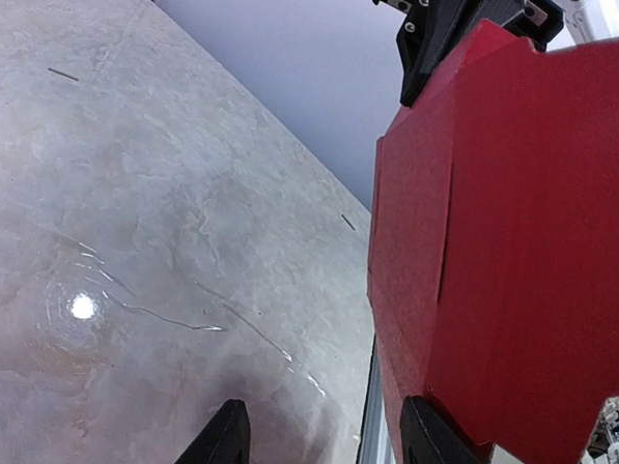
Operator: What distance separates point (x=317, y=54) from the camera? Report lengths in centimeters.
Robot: 64 cm
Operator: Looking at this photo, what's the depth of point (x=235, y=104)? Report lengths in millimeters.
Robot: 543 mm
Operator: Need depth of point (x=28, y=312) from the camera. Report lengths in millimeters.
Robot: 150 mm
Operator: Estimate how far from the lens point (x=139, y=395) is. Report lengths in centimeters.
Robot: 17 cm
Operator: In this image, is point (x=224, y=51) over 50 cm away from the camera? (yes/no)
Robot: yes
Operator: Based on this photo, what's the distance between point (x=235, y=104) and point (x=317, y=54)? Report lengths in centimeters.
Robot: 21 cm
